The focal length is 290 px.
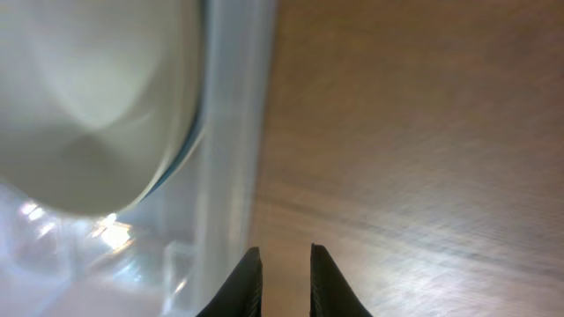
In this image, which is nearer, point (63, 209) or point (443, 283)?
point (63, 209)

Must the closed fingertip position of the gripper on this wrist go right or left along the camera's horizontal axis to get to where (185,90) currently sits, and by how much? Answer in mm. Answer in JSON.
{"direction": "left", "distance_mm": 63}

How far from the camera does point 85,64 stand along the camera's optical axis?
20.6 cm

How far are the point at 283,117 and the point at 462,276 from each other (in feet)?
0.59

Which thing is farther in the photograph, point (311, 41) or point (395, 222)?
point (395, 222)

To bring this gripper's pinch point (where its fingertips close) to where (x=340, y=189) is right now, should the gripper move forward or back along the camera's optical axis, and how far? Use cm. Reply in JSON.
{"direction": "forward", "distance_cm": 11.5}

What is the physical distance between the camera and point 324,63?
18.9 centimetres

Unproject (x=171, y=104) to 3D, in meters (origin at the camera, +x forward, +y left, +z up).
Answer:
(0.205, 0.078, 0.038)

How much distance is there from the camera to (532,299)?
0.21 metres

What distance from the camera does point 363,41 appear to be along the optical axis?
0.18 meters

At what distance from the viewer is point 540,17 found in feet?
0.54

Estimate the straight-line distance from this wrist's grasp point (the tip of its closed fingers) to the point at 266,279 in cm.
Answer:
16.2

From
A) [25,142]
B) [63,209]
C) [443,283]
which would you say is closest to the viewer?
[63,209]

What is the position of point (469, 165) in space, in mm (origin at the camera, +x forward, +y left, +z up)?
(191, -128, -5)

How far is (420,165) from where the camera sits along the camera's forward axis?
0.20 metres

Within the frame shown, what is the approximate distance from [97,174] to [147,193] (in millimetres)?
57

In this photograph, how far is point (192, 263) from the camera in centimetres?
24.7

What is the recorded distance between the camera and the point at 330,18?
18.1 cm

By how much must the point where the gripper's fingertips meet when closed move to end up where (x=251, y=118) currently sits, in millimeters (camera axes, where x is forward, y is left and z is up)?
(110, 20, 63)

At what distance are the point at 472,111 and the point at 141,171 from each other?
0.21 metres

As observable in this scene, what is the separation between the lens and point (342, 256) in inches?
8.83

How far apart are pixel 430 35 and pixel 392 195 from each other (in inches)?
4.24

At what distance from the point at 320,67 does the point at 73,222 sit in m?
0.25

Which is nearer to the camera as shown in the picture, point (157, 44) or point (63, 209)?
point (63, 209)

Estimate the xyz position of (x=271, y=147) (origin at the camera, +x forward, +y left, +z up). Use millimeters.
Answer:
(210, 6, 7)

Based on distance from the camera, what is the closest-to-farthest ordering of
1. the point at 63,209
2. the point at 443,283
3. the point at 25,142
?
1. the point at 63,209
2. the point at 25,142
3. the point at 443,283

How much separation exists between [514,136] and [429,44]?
0.08m
